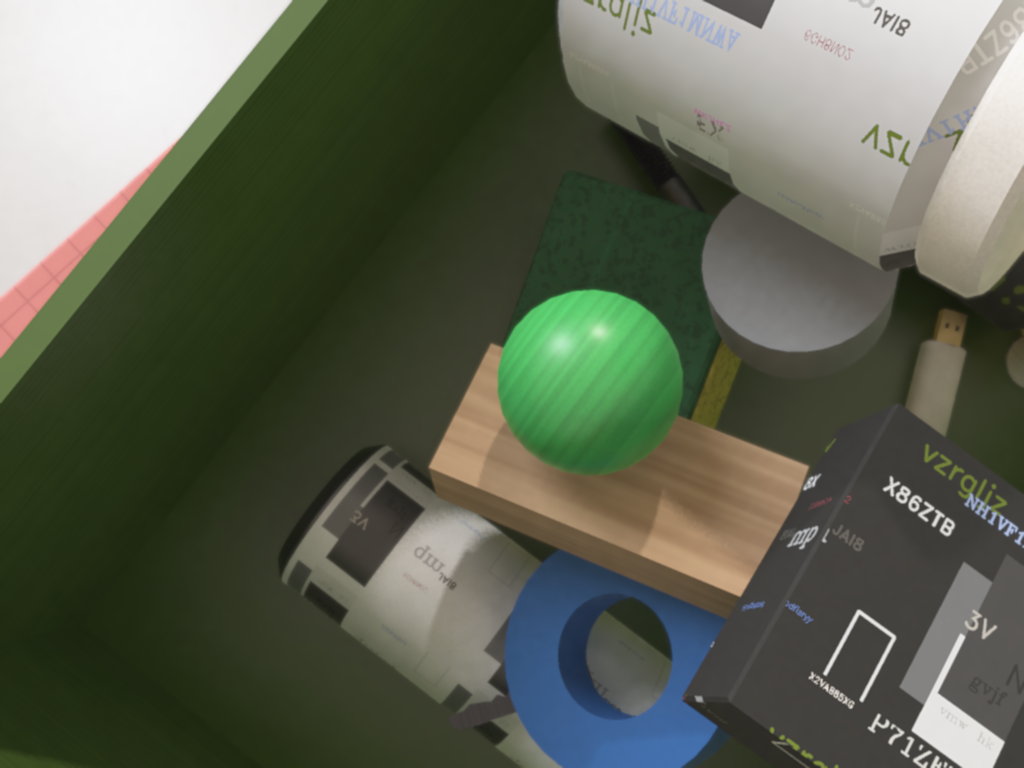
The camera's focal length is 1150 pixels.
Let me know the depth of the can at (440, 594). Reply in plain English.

About 33.4cm from the camera.

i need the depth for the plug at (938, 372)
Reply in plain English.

38.4cm, roughly.

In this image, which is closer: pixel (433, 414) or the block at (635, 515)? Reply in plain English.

The block at (635, 515) sits closer.

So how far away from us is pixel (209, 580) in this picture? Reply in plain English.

Approximately 38.7cm.

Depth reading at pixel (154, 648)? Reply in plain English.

It's about 38.4cm away.

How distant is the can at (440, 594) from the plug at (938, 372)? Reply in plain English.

They're about 18.3cm apart.

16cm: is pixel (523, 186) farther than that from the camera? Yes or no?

Yes

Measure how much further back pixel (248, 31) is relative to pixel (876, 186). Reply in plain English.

Roughly 105.0cm.

